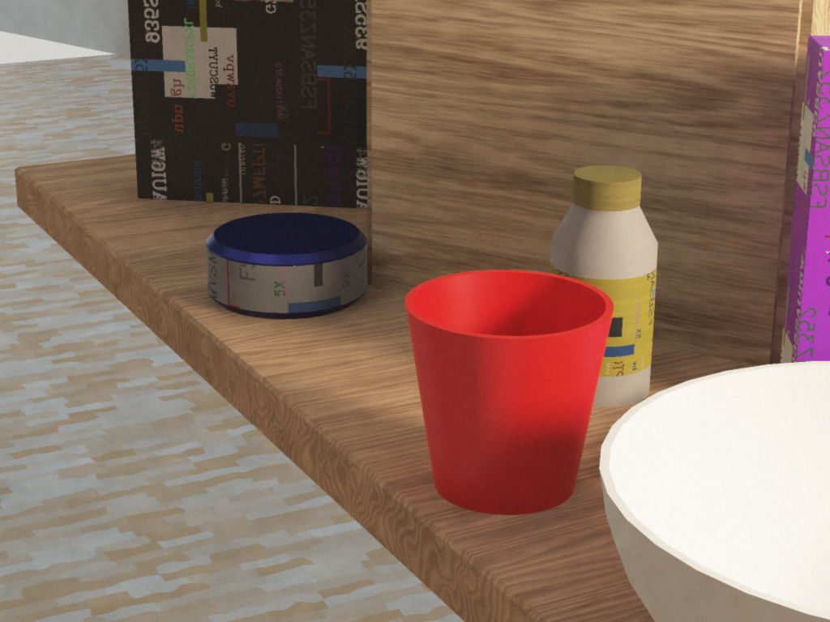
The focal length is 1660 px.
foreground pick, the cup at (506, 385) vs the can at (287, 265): The cup
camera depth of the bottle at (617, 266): 0.72 m
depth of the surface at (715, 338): 0.81 m
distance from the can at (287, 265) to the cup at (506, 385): 0.25 m
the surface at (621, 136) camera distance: 0.80 m
